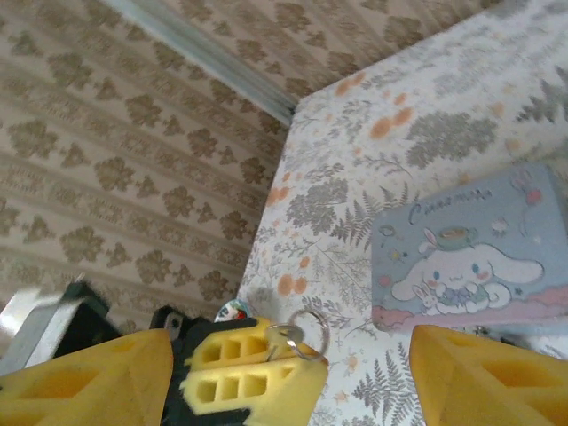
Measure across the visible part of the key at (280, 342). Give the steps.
Physical span ~ 1.5 cm
Edge pixels: (269, 343), (301, 342)
Span in pixels = sqrt((301 - 269)**2 + (343 - 342)**2) = 32 px
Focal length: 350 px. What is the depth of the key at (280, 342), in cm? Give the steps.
Depth = focal length * physical span / span in pixels = 350 * 1.5 / 32 = 16.4 cm
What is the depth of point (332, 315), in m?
0.49
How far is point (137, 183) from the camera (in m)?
0.68
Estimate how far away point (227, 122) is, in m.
0.80
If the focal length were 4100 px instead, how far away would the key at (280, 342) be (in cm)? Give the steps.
Depth = focal length * physical span / span in pixels = 4100 * 1.5 / 32 = 192.2 cm
